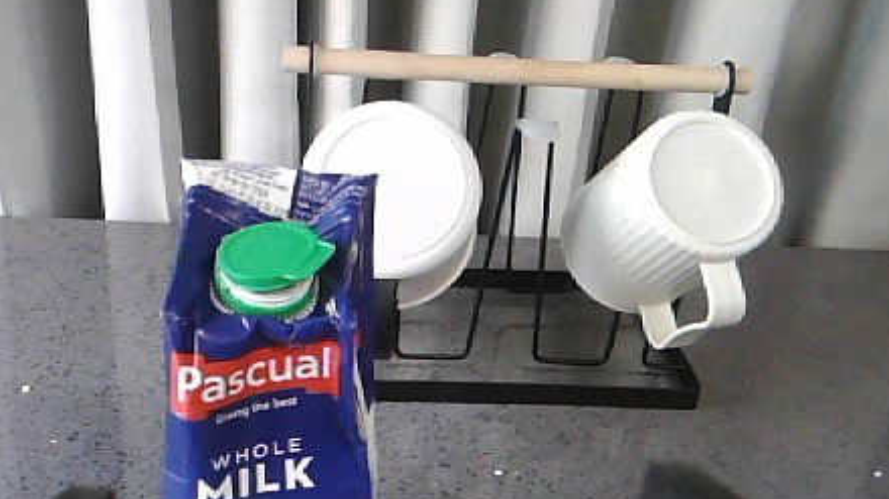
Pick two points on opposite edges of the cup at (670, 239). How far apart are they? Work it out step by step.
Actual size ≈ 11.5 cm
Endpoints: (617, 309), (752, 133)
Size in the image = sqrt((752 - 617)^2 + (309 - 133)^2) = 222 px
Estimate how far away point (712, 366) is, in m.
0.596
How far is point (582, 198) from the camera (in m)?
0.523
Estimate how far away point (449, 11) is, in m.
0.631
